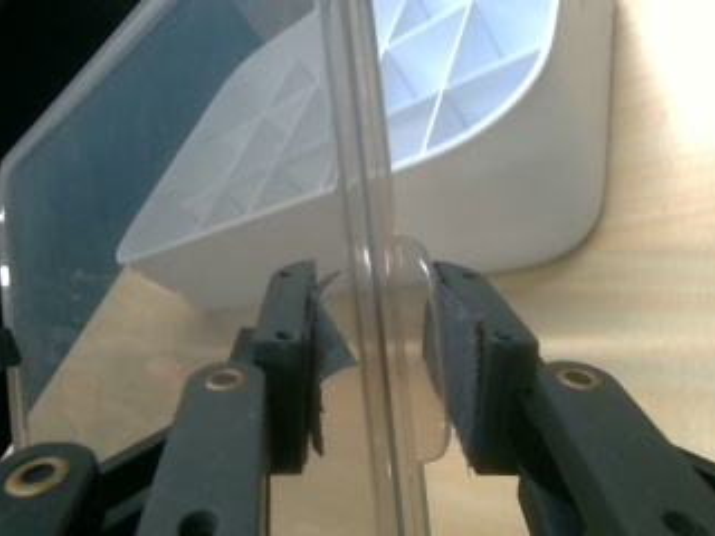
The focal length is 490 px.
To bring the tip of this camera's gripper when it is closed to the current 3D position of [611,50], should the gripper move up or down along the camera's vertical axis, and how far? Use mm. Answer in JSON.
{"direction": "up", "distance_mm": 124}

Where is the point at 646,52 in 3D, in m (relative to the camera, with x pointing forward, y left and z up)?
(0.256, -0.147, 0.110)

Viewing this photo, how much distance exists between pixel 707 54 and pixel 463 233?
148mm

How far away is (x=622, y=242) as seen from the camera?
0.669 feet

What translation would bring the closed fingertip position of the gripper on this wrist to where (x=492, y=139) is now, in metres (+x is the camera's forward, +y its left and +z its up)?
(0.049, -0.042, 0.051)

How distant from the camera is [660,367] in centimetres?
17.0

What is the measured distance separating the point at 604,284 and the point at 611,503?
6.44 inches

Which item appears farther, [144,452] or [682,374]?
[682,374]

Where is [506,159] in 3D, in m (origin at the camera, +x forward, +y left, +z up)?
(0.169, -0.050, 0.037)

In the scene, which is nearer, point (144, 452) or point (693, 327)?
point (144, 452)

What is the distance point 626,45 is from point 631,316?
164 mm

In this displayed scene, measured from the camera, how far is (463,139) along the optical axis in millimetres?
161

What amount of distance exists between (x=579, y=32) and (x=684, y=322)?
0.377 feet

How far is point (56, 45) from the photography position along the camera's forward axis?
1225mm

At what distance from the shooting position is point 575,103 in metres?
0.181

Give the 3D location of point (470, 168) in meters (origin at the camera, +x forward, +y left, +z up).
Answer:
(0.170, -0.039, 0.034)

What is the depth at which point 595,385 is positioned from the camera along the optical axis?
7.2cm

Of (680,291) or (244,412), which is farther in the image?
(680,291)

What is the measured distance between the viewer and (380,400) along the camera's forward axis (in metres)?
0.092

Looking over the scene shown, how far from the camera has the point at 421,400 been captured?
95 millimetres

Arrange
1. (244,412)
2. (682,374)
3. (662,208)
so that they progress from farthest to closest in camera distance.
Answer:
(662,208)
(682,374)
(244,412)

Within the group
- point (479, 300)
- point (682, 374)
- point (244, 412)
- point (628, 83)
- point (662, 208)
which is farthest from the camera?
point (628, 83)

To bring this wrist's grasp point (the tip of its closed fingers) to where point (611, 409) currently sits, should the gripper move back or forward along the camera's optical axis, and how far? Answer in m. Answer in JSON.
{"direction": "back", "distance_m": 0.047}

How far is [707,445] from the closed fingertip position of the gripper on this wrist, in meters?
0.118

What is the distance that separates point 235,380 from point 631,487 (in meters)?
0.050

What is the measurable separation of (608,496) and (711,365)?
0.458 ft

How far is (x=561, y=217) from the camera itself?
0.640 feet
